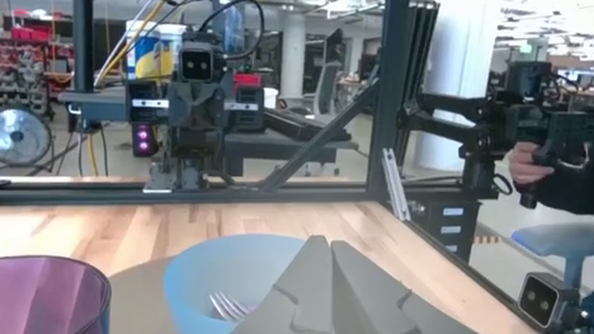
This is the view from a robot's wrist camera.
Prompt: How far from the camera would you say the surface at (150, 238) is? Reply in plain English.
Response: That's 467 millimeters.

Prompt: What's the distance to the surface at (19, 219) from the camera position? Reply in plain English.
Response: Around 489 millimeters.

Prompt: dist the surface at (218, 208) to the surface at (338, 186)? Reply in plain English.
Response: Just about 208 millimeters.

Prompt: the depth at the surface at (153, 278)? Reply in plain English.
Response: Its depth is about 392 millimeters.

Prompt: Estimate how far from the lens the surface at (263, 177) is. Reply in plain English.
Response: Around 685 millimeters.

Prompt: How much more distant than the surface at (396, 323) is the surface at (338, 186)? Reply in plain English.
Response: Something like 607 millimeters.

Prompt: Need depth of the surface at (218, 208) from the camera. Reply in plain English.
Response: 558 millimeters from the camera.

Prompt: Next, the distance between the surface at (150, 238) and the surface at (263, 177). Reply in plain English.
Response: Roughly 254 millimeters.

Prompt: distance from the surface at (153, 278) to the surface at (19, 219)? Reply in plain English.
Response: Looks like 223 millimeters.

